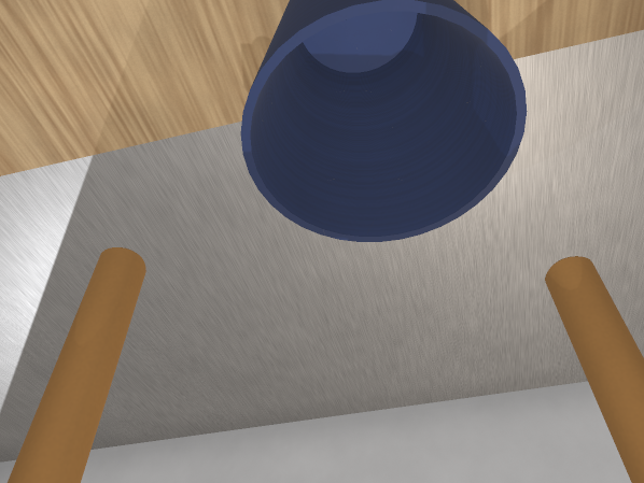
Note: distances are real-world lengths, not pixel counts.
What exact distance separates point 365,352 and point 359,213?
0.275 m

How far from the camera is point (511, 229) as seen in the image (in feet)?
1.147

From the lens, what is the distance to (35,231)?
0.340m

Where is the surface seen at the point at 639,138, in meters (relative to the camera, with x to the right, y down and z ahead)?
(0.185, -0.060, 0.299)

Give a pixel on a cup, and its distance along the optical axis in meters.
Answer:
[379,102], 0.242 meters

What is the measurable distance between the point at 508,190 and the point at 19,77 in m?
0.290

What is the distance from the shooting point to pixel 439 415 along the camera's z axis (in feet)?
1.667

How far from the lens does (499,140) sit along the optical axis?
173 millimetres

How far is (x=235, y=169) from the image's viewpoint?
0.308m

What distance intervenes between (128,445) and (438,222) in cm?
52.1

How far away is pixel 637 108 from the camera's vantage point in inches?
11.21

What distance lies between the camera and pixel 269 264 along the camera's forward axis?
36.9 centimetres

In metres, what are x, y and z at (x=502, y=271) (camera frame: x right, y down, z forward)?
(0.133, 0.022, 0.380)

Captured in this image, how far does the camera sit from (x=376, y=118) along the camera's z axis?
0.775ft

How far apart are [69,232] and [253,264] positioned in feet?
0.417
